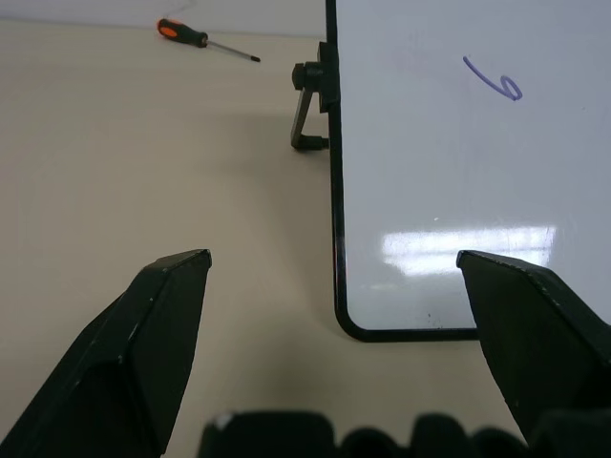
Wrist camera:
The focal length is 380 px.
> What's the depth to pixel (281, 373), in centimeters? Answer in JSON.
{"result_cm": 14.7}
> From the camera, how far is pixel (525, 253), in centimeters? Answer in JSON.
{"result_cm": 16.6}
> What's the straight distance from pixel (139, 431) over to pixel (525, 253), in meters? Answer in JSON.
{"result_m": 0.164}
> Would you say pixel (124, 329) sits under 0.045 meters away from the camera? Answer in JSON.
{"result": false}
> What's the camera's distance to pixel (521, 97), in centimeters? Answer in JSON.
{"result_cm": 18.7}
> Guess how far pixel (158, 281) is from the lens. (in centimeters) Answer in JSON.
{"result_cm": 7.3}
